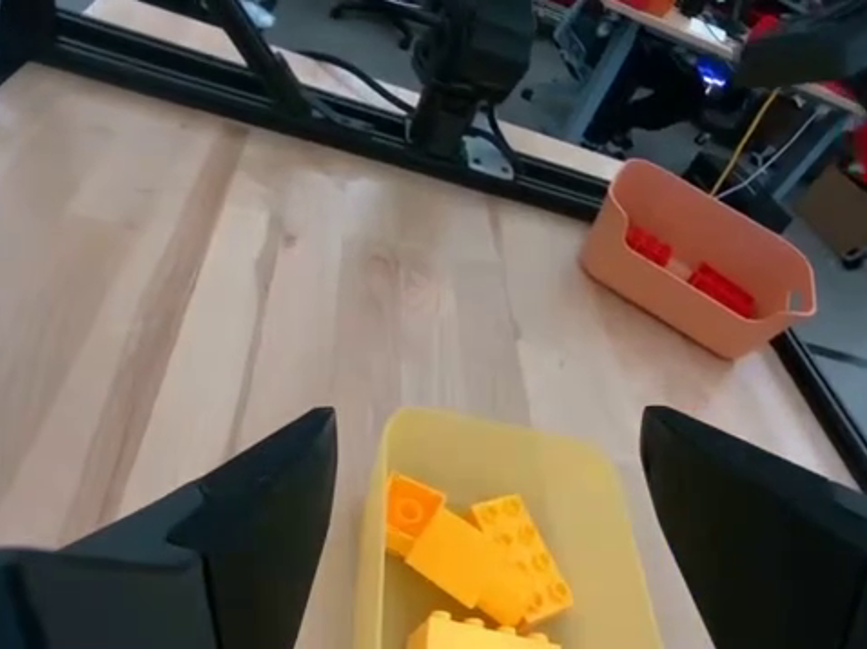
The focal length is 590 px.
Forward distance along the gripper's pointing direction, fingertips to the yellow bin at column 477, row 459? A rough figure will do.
17cm
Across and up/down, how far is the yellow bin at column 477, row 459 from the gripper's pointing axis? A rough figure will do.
right: 1cm; down: 12cm
